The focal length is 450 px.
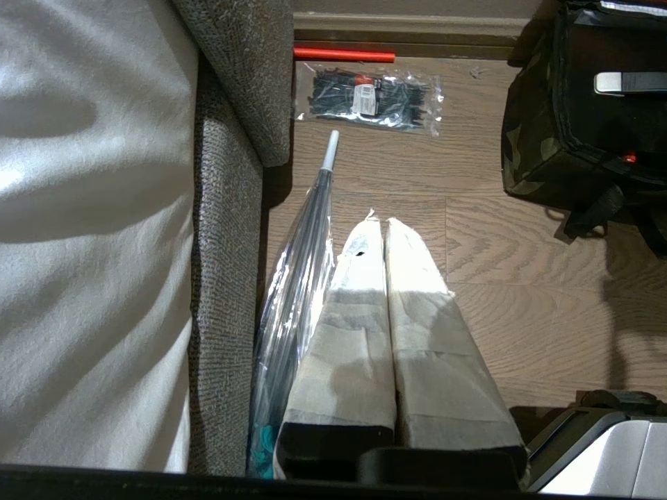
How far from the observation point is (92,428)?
0.703 ft

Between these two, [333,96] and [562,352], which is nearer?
[562,352]

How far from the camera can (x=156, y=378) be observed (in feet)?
0.91

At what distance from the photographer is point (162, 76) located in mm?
280

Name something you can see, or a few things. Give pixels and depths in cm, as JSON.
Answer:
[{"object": "top handle", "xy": [648, 82], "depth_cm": 54.9}]

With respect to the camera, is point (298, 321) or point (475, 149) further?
point (475, 149)

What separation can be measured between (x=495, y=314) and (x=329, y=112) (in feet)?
1.32

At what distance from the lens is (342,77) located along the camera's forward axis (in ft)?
2.40

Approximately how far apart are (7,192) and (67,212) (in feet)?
0.11

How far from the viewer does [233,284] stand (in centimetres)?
42.8

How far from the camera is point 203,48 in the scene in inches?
12.75

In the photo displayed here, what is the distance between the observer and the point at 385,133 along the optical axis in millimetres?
716

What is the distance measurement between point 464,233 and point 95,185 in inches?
22.15

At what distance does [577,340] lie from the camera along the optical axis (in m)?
0.65

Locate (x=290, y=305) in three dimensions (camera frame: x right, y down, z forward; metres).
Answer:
(-0.061, 0.079, 0.637)

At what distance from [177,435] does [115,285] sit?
0.436 ft

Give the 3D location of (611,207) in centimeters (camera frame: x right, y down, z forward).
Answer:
(35.3, -5.3, 56.9)

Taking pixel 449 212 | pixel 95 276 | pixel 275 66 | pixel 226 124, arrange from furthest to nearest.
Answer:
pixel 449 212 → pixel 275 66 → pixel 226 124 → pixel 95 276
